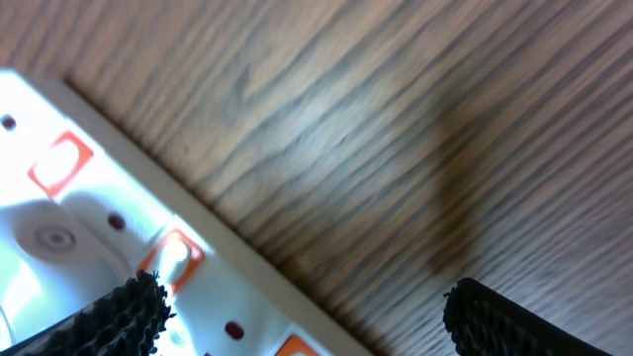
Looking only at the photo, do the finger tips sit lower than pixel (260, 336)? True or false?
False.

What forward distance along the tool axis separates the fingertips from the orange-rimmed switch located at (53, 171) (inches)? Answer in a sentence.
The fingertips would draw level with the orange-rimmed switch located at (53, 171) after a forward move of 1.2 in.

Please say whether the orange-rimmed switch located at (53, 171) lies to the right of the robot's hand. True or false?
false

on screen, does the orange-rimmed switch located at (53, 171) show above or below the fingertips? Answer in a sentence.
In the picture, the orange-rimmed switch located at (53, 171) is above the fingertips.

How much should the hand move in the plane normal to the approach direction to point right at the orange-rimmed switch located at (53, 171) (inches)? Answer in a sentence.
Aligning the claw with the orange-rimmed switch located at (53, 171) in the gripper's frame takes 3.6 in left and 1.0 in up.

